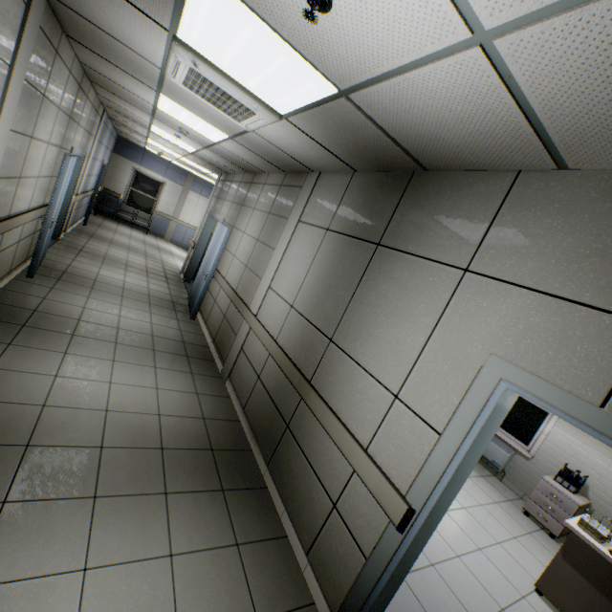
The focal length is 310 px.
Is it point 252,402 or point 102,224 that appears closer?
point 252,402

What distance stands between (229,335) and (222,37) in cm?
383

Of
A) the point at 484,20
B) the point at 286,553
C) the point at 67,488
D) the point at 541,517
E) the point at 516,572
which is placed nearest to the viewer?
the point at 484,20

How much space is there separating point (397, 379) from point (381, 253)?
1122 millimetres

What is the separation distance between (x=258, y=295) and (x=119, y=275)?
4.35 metres

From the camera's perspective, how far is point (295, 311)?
11.8 ft

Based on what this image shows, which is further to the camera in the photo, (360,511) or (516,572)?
(516,572)

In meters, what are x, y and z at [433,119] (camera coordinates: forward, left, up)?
(1.83, -0.76, 1.12)

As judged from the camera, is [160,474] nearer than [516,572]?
Yes

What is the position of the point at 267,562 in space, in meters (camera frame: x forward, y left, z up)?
(2.36, 0.30, -1.98)

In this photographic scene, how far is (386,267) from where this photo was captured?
2.64 meters

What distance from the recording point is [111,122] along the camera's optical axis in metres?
9.30

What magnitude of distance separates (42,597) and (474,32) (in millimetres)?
3390

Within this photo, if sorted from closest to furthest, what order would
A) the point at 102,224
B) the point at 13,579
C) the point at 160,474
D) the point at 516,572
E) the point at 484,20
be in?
1. the point at 484,20
2. the point at 13,579
3. the point at 160,474
4. the point at 516,572
5. the point at 102,224

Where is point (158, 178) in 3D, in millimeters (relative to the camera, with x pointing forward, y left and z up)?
(13539, 6537, 5648)

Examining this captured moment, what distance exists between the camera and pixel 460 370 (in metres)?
1.90

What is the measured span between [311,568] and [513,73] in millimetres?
3291

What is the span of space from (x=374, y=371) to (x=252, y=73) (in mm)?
2458

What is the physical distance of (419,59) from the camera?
4.78 ft

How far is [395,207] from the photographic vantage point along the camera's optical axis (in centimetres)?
277

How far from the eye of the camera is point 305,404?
9.80 feet

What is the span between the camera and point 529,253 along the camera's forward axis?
1.77 meters

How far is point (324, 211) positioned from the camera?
373 centimetres
